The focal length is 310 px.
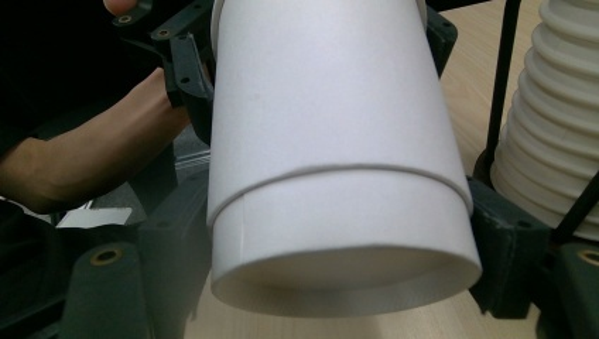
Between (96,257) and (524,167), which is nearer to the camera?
(96,257)

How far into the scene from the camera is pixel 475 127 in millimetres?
260

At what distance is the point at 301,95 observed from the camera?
61mm

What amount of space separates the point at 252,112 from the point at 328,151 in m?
0.019

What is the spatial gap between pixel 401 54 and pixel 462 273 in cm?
5.0

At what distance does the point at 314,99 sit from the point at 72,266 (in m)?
0.288

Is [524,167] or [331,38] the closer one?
[331,38]

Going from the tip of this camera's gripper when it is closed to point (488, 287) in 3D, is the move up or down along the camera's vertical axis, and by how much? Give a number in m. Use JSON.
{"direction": "down", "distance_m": 0.021}

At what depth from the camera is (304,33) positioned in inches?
2.61

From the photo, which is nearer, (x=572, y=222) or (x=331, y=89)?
(x=331, y=89)

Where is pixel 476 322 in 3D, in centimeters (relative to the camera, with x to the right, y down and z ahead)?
(9.0, 7.8, 15.3)

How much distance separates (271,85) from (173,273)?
44 millimetres

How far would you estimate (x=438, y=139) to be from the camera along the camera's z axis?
6.5cm

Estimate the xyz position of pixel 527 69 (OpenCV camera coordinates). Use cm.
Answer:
(11.5, -5.0, 15.3)

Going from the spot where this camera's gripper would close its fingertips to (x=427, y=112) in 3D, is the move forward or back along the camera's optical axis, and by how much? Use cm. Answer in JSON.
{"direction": "back", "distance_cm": 4.6}

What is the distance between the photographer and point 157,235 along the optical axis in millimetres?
64

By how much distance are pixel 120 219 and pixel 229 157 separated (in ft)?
3.295

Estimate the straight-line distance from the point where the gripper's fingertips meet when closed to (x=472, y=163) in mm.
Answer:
172

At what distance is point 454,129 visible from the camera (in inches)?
10.38

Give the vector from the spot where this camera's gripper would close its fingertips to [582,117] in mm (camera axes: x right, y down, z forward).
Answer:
(113, -28, 18)

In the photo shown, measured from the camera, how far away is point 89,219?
0.935 meters

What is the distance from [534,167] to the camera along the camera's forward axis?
0.160 metres

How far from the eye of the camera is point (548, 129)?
14.5 centimetres

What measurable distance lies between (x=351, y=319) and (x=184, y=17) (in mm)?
166

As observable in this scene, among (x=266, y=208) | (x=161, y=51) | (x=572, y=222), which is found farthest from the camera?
(x=572, y=222)

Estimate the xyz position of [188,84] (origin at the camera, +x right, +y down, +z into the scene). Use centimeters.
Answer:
(-3.4, -2.6, 9.4)

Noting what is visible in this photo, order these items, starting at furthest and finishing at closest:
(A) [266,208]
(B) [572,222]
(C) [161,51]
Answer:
(B) [572,222]
(C) [161,51]
(A) [266,208]
